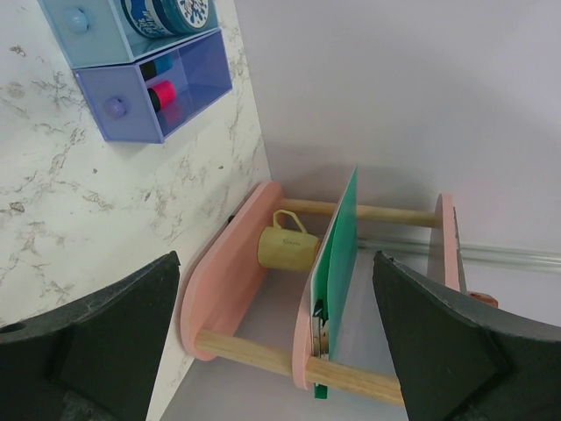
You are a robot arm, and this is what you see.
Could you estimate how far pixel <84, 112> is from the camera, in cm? 33.6 centimetres.
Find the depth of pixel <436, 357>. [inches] 3.5 inches.
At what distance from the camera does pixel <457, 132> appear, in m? 0.582 metres.
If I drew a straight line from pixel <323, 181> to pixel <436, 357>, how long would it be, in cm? 66.0 centimetres.
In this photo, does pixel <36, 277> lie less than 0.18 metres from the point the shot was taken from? No.
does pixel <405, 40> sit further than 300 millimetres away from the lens Yes.
